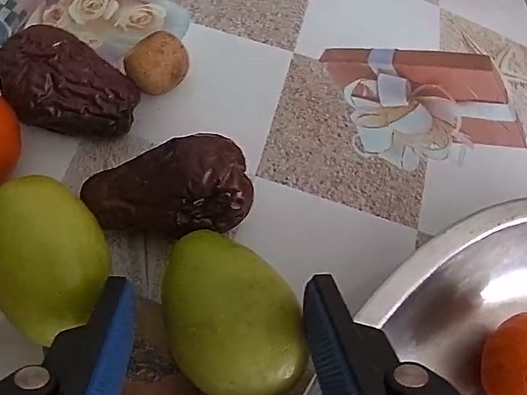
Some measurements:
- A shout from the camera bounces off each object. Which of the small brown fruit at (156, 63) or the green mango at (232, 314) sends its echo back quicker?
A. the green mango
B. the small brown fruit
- A
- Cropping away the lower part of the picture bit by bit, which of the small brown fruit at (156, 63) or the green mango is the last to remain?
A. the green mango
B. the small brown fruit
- B
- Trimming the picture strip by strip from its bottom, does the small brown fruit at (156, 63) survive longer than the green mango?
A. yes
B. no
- A
